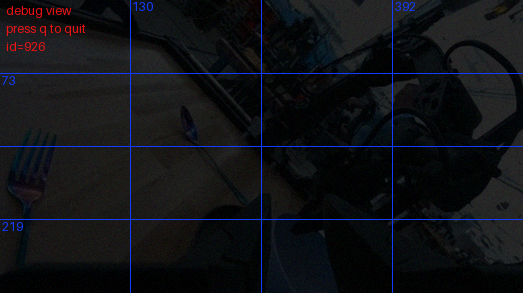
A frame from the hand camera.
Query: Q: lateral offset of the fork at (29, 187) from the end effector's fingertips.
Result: left 21.0 centimeters
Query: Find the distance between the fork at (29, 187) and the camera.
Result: ~22.6 centimeters
